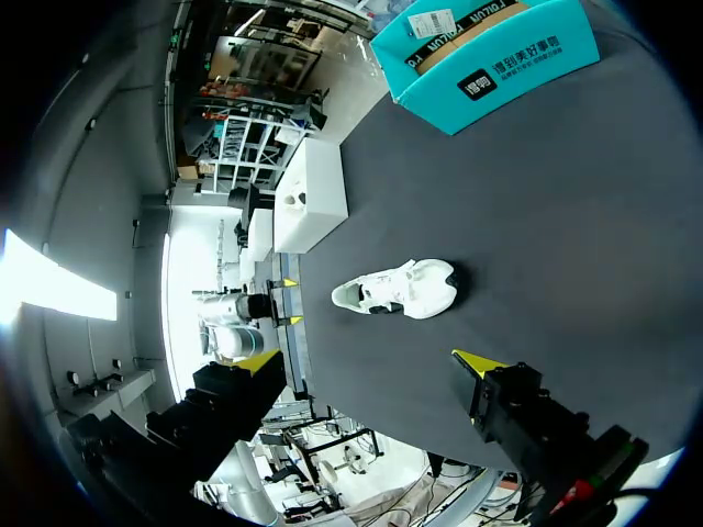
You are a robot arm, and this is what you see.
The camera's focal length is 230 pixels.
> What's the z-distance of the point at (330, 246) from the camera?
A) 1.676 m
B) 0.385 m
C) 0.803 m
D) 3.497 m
C
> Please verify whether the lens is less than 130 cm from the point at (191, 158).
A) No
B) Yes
A
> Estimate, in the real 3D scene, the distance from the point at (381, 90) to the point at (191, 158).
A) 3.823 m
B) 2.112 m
A
